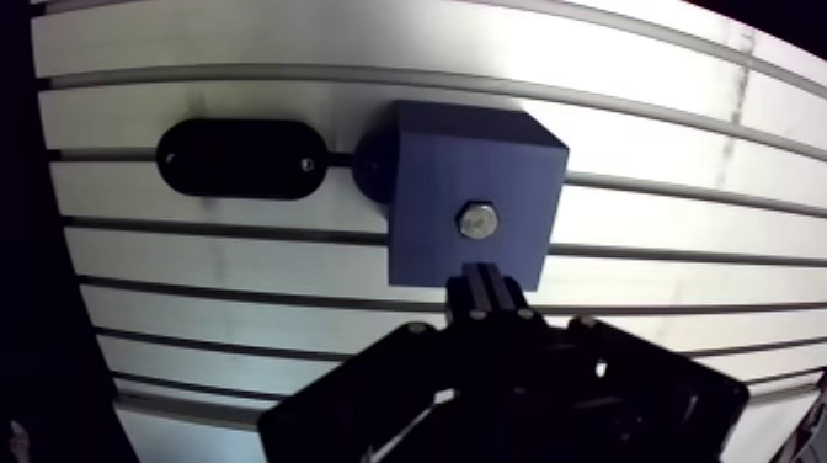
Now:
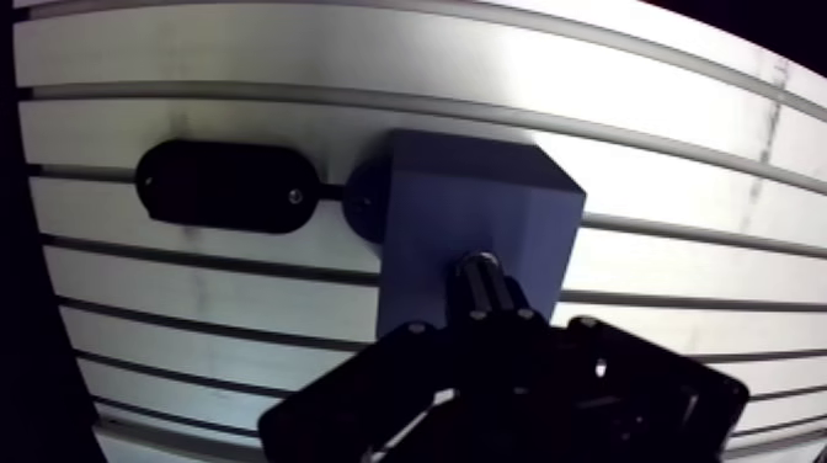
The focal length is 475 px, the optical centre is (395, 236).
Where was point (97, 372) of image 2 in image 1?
[117, 347]
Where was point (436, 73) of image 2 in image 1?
[430, 49]
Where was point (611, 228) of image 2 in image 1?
[592, 185]
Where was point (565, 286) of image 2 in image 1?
[553, 240]
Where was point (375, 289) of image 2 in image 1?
[385, 249]
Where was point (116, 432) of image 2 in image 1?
[135, 406]
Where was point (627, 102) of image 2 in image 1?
[603, 71]
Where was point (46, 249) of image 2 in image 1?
[66, 230]
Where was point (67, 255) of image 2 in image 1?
[87, 234]
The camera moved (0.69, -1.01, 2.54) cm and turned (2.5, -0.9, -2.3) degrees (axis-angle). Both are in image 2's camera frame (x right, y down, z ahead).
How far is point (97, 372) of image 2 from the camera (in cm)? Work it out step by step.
Same point in image 1: (117, 347)
Lens distortion: too large to triangulate
Depth ≈ 30.9 cm
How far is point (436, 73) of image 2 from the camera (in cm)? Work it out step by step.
Same point in image 1: (430, 49)
Lens distortion: too large to triangulate
Depth ≈ 21.6 cm
